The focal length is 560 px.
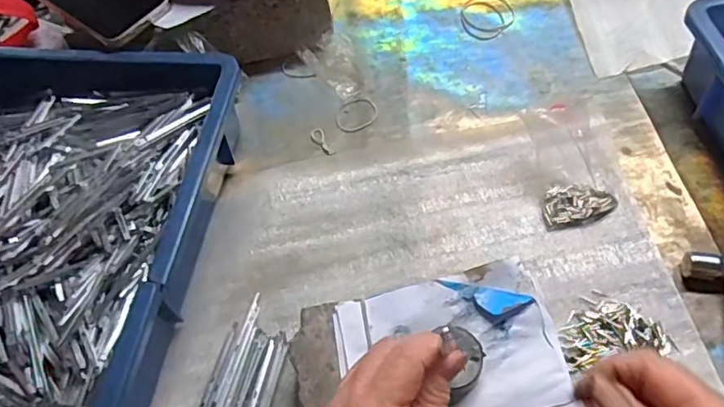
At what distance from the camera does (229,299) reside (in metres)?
0.42

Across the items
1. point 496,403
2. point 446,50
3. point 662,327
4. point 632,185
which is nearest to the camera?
point 496,403

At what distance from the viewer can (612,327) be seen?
0.39m

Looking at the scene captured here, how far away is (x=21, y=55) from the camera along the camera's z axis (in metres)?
0.48

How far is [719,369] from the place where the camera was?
375 mm

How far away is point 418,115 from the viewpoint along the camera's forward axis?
20.10 inches

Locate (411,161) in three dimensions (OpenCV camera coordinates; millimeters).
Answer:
(41, -36, 471)

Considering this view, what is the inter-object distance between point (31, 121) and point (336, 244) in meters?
0.29

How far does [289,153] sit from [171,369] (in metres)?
0.20

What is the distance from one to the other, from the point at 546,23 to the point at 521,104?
0.11m

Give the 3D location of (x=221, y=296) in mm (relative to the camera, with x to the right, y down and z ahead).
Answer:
(-105, 70, 425)

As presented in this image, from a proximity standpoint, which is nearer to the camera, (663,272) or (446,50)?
(663,272)

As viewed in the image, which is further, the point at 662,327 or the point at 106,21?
the point at 106,21

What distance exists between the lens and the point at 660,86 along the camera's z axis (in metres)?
0.50

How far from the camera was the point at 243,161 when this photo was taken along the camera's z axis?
1.674ft

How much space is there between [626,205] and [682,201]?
0.04m

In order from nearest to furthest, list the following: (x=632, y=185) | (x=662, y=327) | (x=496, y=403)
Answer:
1. (x=496, y=403)
2. (x=662, y=327)
3. (x=632, y=185)

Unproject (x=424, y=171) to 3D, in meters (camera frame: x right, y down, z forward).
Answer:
(0.052, -0.027, 0.468)

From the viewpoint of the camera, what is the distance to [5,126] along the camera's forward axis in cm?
49.6

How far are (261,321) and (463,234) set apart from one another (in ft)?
0.55

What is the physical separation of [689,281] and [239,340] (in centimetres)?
32.9

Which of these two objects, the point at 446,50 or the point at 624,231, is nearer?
the point at 624,231

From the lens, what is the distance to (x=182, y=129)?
18.76 inches
